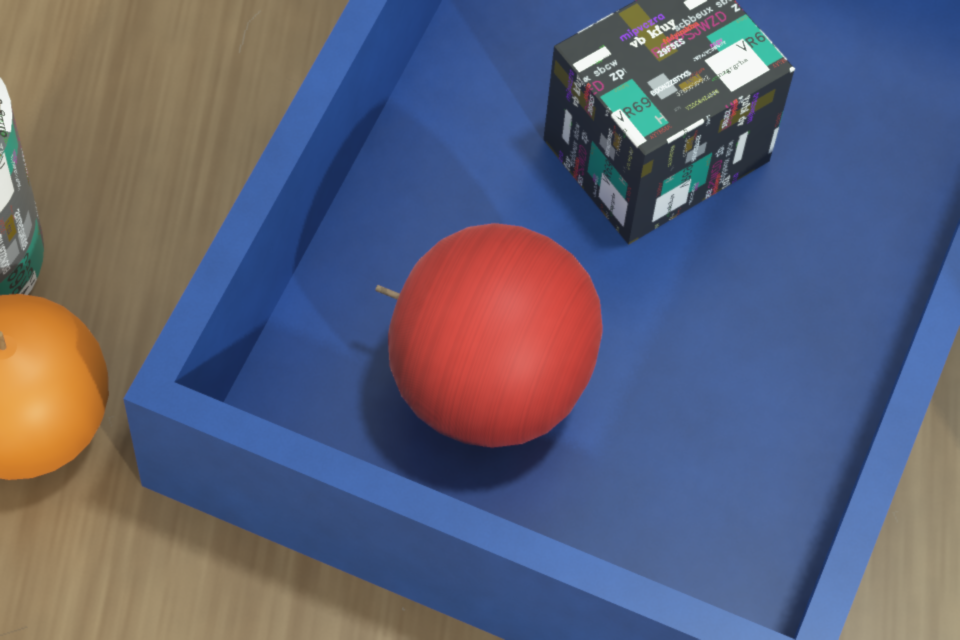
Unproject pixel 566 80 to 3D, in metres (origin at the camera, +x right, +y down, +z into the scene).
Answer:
(0.033, -0.093, 0.935)

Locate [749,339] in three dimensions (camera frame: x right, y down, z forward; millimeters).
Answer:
(106, 8, 949)

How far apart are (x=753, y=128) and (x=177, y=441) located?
0.26 metres

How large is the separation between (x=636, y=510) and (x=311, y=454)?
141mm

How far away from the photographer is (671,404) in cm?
93.4

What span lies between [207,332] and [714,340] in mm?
206

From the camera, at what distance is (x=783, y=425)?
0.93m

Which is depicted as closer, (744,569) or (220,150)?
(744,569)

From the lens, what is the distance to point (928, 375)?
0.86 metres

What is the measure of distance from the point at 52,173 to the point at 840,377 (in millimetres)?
326

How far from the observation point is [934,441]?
935 mm

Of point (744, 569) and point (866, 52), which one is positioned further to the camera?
point (866, 52)

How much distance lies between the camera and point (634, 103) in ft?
3.01

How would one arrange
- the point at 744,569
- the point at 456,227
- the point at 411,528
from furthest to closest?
1. the point at 456,227
2. the point at 744,569
3. the point at 411,528

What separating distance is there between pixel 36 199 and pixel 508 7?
213 millimetres

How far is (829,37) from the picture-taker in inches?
40.09

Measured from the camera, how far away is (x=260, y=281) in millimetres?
911

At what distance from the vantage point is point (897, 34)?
102.0 centimetres

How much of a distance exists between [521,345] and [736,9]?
6.87 inches

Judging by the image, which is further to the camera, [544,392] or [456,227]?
[456,227]

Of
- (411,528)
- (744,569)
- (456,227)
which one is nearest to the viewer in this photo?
(411,528)

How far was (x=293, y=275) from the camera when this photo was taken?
0.95 metres

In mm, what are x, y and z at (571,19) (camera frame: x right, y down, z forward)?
(39, -127, 1018)
